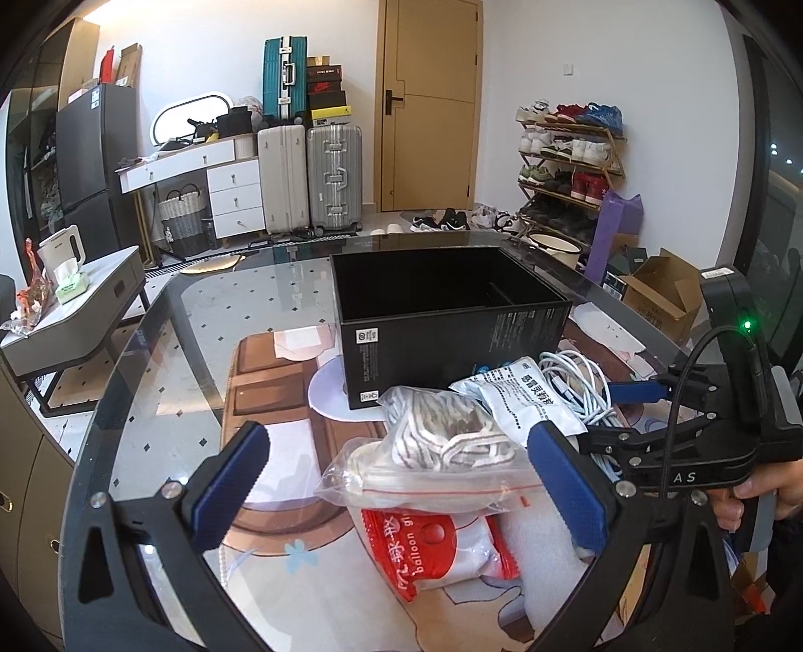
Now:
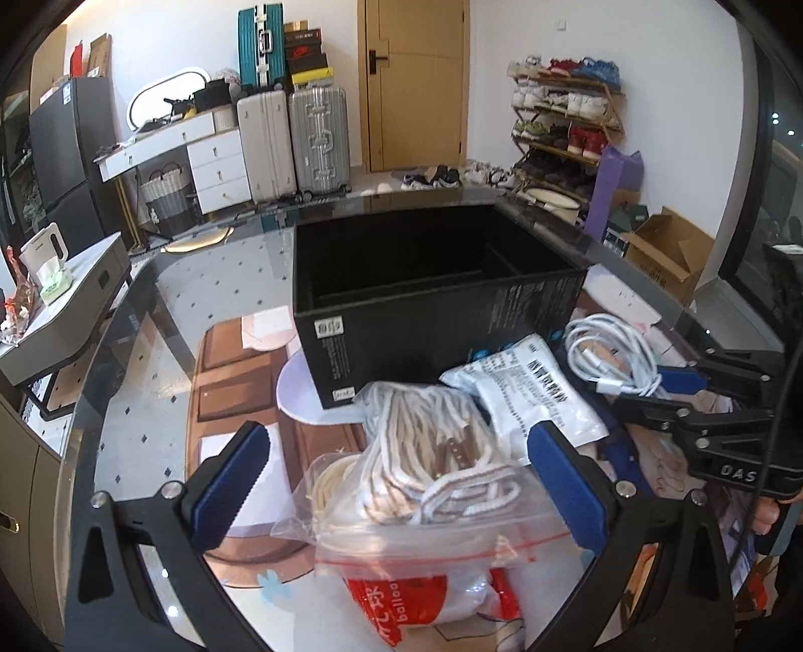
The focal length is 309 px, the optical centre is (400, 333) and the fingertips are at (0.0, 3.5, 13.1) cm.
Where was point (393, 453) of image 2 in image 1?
[418, 423]
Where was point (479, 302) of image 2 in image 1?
[482, 323]
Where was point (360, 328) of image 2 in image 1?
[389, 339]
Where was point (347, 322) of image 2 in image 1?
[381, 333]
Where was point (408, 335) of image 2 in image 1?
[426, 348]
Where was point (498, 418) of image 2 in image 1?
[497, 414]
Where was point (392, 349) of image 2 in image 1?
[412, 359]
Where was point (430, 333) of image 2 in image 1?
[443, 348]
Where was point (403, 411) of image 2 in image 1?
[422, 404]
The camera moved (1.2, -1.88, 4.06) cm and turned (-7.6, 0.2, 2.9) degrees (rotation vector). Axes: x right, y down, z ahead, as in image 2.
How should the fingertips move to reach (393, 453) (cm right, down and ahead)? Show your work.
In image 1: (418, 423)
Lens distortion: small
With the camera's turn undone = (418, 423) rotated by (7.6, -0.2, -2.9) degrees = (420, 379)
Parallax in y = 379 - 453 = -74 px
Pixels from centre = 379 - 333 = 46 px
Depth = (focal length × move down - pixels from centre × move ahead) / parallax = (309 × (-1.88) - 46 × 4.06) / (-74) = (-580.92 - 186.76) / (-74) = -767.68 / (-74) = 10.4 cm
Right of the camera ≈ -0.2 cm
Down from the camera ≈ 4.3 cm
From the fingertips = (right, down, depth) - fingertips = (-0.2, 4.3, 10.4) - (0.0, 3.5, 13.1) = (-0.2, 0.8, -2.7) cm
Between the fingers? maybe
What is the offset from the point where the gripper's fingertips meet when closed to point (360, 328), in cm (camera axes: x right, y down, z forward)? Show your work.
In image 1: (389, 339)
Lens distortion: small
With the camera's turn undone = (389, 339) rotated by (7.6, -0.2, -2.9) degrees = (387, 298)
Parallax in y = 298 - 328 = -30 px
Pixels from centre = 298 - 333 = -35 px
Depth = (focal length × move down - pixels from centre × move ahead) / parallax = (309 × (-1.88) - (-35) × 4.06) / (-30) = (-580.92 - (-142.1)) / (-30) = -438.82 / (-30) = 14.6 cm
Right of the camera = (x - centre x) × depth / focal length = (360 - 400) × 14.6 / 309 = -1.9 cm
Down from the camera = (y - centre y) × depth / focal length = (328 - 333) × 14.6 / 309 = -0.2 cm
From the fingertips = (right, down, depth) - fingertips = (-1.9, -0.2, 14.6) - (0.0, 3.5, 13.1) = (-1.9, -3.7, 1.5) cm
Between the fingers? no
